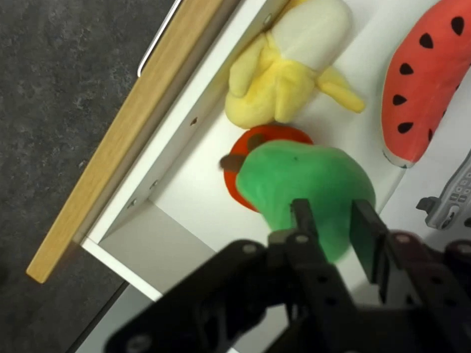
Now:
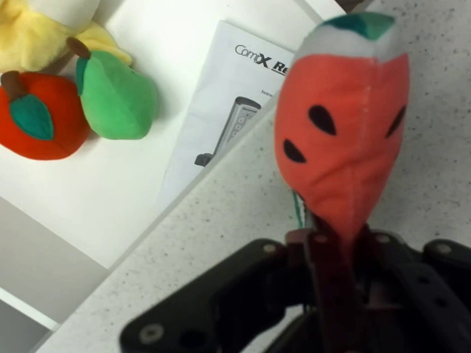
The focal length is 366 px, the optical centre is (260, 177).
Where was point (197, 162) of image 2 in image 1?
[419, 206]
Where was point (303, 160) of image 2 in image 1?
out of view
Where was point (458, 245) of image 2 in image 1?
on the gripper
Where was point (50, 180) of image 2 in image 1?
[250, 222]
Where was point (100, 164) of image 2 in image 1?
hidden
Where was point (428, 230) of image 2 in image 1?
out of view
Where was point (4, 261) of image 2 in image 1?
hidden
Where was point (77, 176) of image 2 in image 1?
hidden
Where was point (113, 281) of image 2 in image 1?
out of view
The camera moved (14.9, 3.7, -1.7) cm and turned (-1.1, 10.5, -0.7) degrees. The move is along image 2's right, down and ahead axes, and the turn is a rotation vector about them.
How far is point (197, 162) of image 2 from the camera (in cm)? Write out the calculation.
Same point in image 1: (419, 206)
Lens distortion: small
Without the rotation = (419, 206) rotated by (1.1, -10.5, 0.7) degrees = (344, 199)
Parallax in x = 344 - 197 = 147 px
Pixels from centre = 344 - 260 = 84 px
Depth = (focal length · move right - pixels from centre · move ahead) / parallax = (366 · 14.9 - 84 · (-1.7)) / 147 = (5453.4 - (-142.8)) / 147 = 5596.2 / 147 = 38.1 cm
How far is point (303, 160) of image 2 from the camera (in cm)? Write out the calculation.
Same point in image 1: out of view, so can't triangulate
Estimated depth ≈ 13.3 cm
